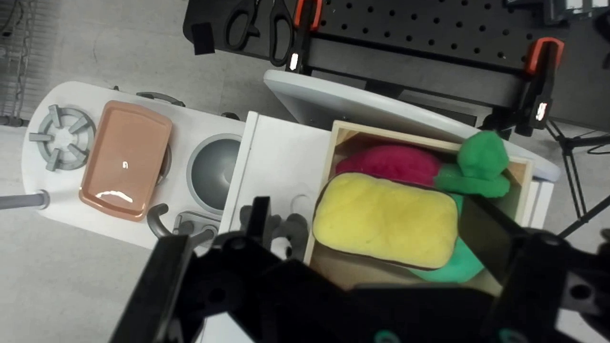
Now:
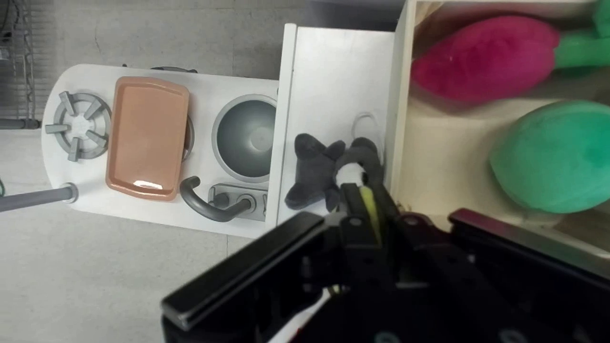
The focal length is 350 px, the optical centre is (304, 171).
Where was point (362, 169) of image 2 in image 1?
[288, 244]
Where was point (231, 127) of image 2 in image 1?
[206, 160]
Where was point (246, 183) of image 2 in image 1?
[212, 214]
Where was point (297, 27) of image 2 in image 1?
[258, 115]
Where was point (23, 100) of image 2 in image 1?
[11, 97]
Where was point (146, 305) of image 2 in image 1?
[98, 315]
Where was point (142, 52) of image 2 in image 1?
[137, 69]
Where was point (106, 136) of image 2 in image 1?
[86, 152]
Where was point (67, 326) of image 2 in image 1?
[13, 327]
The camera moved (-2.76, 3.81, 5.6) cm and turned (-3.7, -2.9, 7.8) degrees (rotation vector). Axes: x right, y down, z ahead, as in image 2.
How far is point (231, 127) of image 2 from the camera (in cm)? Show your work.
Match in image 1: (206, 160)
Lens distortion: small
Corrected for the turn = (206, 160) rotated by (3.7, 2.9, -7.8) degrees = (222, 150)
Parallax in y = 150 - 127 = 23 px
Pixels from centre = 150 - 171 = -21 px
Depth = (focal length * move down - pixels from centre * move ahead) / parallax = (350 * 3.81 - (-21) * 5.6) / 23 = (1333.5 - (-117.6)) / 23 = 1451.1 / 23 = 63.1 cm
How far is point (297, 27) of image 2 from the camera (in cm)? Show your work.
Match in image 1: (258, 115)
Lens distortion: small
Corrected for the turn = (258, 115) rotated by (3.7, 2.9, -7.8) degrees = (267, 98)
Parallax in y = 98 - 27 = 71 px
Pixels from centre = 98 - 171 = -73 px
Depth = (focal length * move down - pixels from centre * move ahead) / parallax = (350 * 3.81 - (-73) * 5.6) / 71 = (1333.5 - (-408.8)) / 71 = 1742.3 / 71 = 24.5 cm
